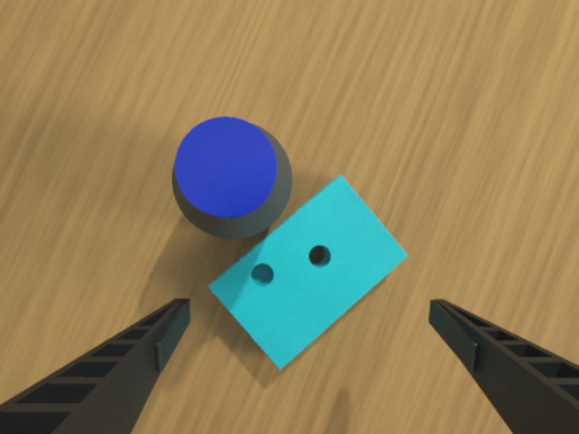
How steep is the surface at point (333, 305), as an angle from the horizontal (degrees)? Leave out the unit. 0
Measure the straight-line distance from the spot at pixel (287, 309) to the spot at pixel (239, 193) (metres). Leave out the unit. 0.093
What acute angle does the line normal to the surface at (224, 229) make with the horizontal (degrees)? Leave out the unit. 28
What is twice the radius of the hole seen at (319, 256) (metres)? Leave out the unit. 0.012
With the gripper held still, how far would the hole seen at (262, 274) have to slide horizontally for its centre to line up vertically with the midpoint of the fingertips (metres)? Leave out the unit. 0.021
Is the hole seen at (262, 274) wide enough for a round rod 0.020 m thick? Nope
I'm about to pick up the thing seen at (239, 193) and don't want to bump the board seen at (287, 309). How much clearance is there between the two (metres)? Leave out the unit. 0.004
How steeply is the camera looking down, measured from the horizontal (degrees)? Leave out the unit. 85
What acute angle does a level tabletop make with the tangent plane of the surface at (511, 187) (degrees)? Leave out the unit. 0
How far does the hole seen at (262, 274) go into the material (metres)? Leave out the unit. 0.010
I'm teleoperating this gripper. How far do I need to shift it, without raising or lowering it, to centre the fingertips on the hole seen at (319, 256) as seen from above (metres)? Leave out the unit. 0.021
